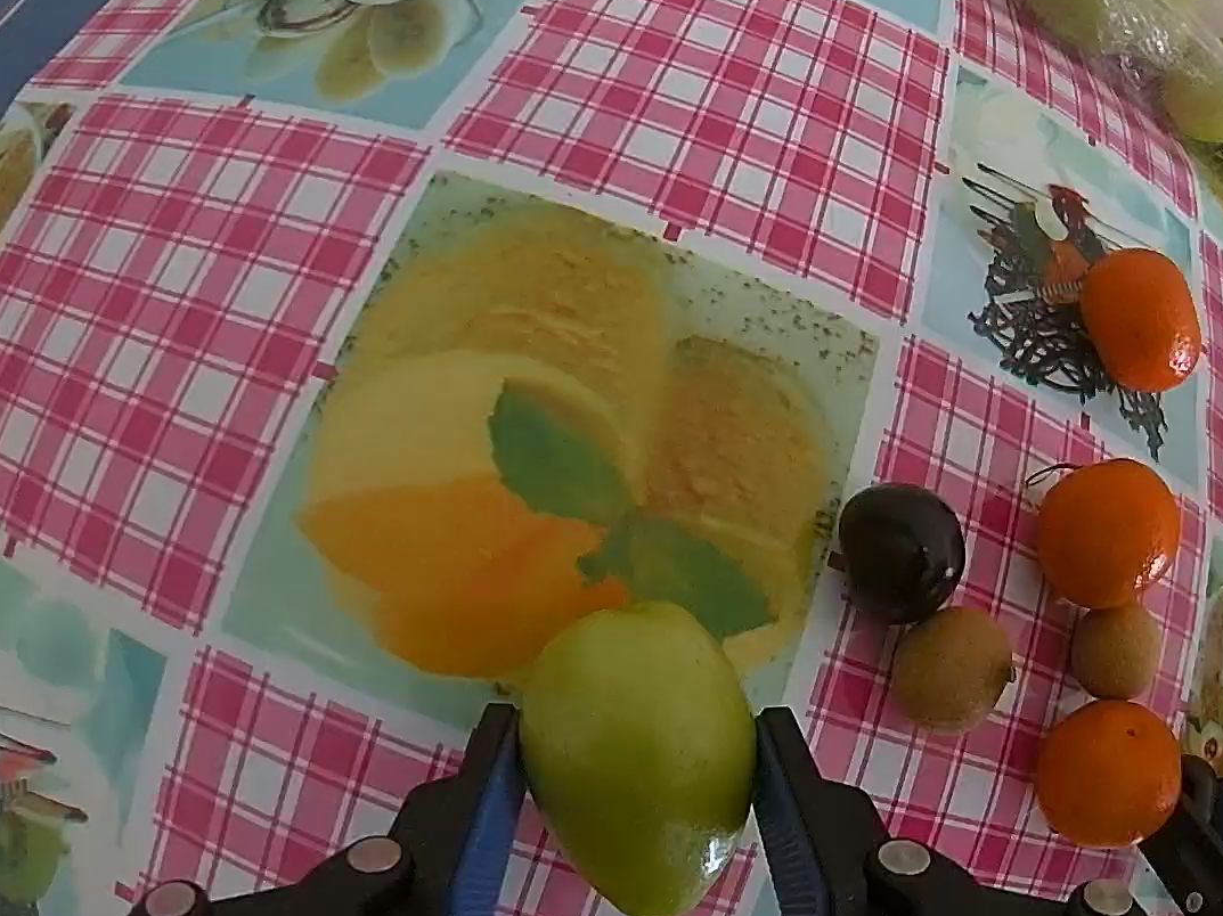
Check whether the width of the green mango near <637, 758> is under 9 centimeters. Yes
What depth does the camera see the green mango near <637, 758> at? Looks like 0.10 meters.
